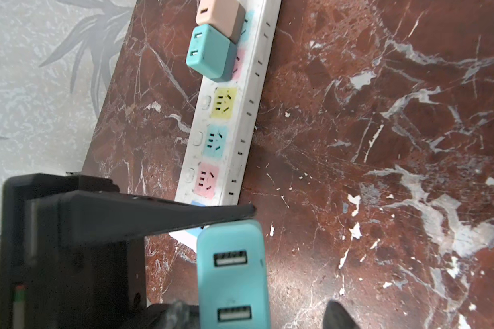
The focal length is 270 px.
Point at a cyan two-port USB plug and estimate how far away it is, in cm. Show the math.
Pixel: (233, 285)
Opposite edges: (198, 288), (267, 283)
Size in pixels = sqrt((267 - 198)^2 + (288 - 283)^2) = 69 px
Real size: about 2.5 cm
Depth = focal length * real size / size in pixels = 270 * 2.5 / 69 = 9.8 cm
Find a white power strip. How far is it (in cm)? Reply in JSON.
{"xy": [235, 100], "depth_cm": 29.6}
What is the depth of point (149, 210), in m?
0.11
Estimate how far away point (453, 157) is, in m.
0.19
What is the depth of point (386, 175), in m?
0.22
